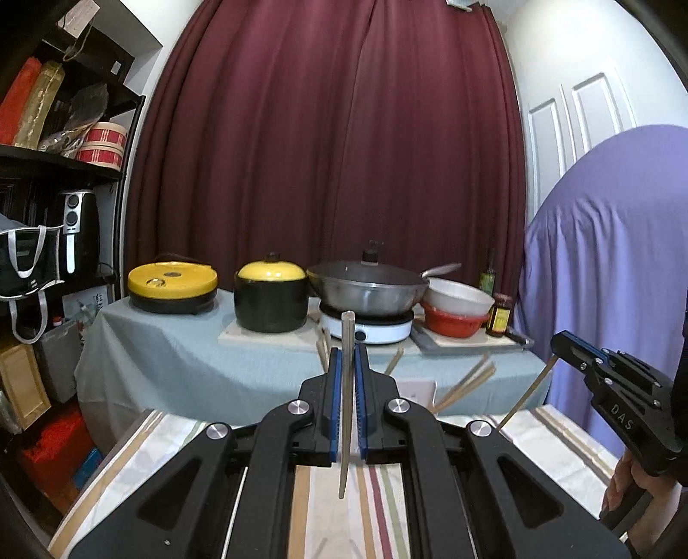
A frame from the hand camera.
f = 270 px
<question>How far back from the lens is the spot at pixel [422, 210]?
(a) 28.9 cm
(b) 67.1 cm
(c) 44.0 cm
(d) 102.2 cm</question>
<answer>d</answer>
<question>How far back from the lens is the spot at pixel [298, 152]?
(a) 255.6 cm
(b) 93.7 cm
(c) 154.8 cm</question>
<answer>b</answer>
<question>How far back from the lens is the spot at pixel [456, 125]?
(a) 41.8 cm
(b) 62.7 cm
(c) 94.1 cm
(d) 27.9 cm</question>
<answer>c</answer>
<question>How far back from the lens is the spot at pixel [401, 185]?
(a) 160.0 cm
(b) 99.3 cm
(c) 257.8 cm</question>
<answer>b</answer>
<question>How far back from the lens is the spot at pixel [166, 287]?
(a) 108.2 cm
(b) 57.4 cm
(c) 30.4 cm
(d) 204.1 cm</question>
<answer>b</answer>
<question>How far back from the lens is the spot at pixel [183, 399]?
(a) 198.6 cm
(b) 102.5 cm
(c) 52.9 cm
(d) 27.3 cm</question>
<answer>c</answer>
